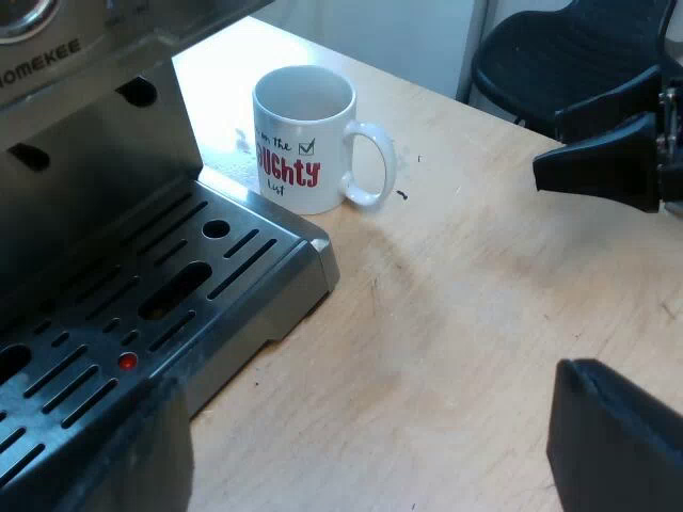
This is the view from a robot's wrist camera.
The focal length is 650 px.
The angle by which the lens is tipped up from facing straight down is 44°.
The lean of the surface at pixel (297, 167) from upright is 3°.
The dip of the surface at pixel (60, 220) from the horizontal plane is 86°.
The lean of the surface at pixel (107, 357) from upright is 88°.
